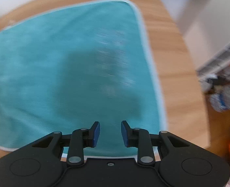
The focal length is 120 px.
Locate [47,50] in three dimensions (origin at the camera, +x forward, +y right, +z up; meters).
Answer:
(0.181, -0.119, 0.076)

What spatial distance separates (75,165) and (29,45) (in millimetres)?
237

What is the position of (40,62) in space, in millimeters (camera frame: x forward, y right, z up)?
(175, -126, 53)

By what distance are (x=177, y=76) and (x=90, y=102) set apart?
17.3 cm

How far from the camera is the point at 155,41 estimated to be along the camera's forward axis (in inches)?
9.06

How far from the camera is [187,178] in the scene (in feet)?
0.123

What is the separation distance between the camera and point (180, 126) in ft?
0.639

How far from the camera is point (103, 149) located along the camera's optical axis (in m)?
0.157

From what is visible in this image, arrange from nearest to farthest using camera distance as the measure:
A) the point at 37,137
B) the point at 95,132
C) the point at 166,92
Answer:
the point at 95,132, the point at 37,137, the point at 166,92

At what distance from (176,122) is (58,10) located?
0.338 metres

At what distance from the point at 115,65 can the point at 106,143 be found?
11.5 cm

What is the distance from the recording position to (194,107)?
20.7cm

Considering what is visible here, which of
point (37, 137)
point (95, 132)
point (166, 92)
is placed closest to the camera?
point (95, 132)

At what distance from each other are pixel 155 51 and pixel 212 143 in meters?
1.362

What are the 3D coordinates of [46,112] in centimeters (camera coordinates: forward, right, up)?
(15.9, -10.2, -2.8)

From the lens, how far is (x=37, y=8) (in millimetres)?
219

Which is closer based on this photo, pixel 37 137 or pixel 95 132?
pixel 95 132

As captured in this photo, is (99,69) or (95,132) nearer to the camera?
(95,132)

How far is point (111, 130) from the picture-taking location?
0.534 feet

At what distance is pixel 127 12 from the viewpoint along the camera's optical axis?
0.701 ft

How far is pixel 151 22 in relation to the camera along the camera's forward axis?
241 millimetres

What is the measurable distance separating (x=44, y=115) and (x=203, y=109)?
0.980 ft
